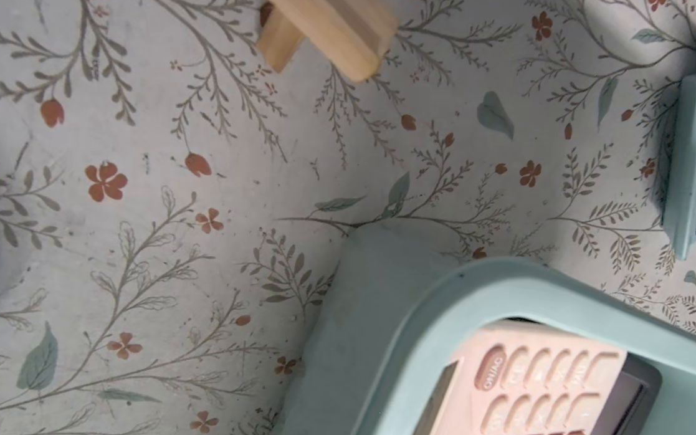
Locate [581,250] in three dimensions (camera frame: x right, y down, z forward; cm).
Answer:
(17.4, 2.3, 29.1)

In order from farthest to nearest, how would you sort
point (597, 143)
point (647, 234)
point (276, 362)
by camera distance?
point (647, 234) > point (597, 143) > point (276, 362)

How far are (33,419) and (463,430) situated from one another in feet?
0.704

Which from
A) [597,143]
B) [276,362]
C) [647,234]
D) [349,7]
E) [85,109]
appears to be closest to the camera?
[349,7]

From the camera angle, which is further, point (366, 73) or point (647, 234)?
point (647, 234)

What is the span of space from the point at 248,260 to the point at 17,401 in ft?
0.410

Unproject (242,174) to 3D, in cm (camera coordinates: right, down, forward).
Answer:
(-5.1, -1.9, 22.2)

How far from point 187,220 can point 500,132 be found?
18.0 cm

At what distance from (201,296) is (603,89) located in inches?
10.70

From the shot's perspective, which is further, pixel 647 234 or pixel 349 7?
pixel 647 234

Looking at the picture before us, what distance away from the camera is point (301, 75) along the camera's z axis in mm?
218

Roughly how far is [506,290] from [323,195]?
14.5cm

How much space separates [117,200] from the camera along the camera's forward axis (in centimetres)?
21.3

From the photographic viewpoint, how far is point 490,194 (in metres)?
0.260

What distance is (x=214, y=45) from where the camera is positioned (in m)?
0.207

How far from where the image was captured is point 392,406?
10.2 centimetres

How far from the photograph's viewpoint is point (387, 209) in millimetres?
246

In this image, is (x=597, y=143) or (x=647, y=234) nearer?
(x=597, y=143)

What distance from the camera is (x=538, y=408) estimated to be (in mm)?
167

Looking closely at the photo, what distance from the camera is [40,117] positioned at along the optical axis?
0.653 feet

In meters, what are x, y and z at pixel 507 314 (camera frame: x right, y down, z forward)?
(0.042, 0.024, 0.104)

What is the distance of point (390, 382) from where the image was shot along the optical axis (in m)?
0.103

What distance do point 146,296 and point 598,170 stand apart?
289 millimetres
